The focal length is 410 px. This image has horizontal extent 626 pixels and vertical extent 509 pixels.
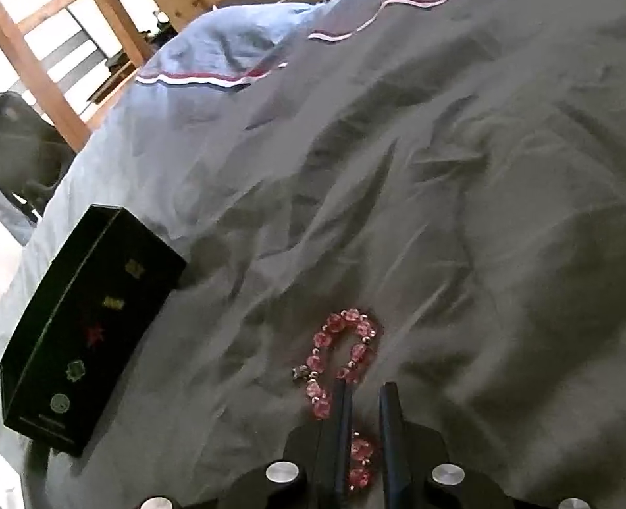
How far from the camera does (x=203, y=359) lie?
0.201m

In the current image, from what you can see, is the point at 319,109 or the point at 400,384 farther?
the point at 319,109

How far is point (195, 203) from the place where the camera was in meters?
0.310

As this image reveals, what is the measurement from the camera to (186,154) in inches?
15.80

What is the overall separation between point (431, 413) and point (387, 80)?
20.5cm

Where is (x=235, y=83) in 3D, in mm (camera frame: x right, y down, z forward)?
(-100, -211, 468)

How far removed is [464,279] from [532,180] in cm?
4.4

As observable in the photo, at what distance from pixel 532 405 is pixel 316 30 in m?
0.428

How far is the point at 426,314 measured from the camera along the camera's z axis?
0.135 m

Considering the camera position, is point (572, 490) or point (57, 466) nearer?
point (572, 490)

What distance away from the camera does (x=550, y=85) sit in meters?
0.148

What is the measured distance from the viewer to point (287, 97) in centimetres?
34.0

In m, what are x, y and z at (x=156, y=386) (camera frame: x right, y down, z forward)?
(-0.093, 0.074, 0.216)

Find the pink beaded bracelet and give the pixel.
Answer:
[341, 373]

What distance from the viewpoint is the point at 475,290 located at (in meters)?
0.126

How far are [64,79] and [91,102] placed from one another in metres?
0.509

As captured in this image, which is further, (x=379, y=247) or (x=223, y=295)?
(x=223, y=295)

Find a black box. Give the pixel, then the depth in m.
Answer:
(91,333), 0.244 m

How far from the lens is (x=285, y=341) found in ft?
0.569
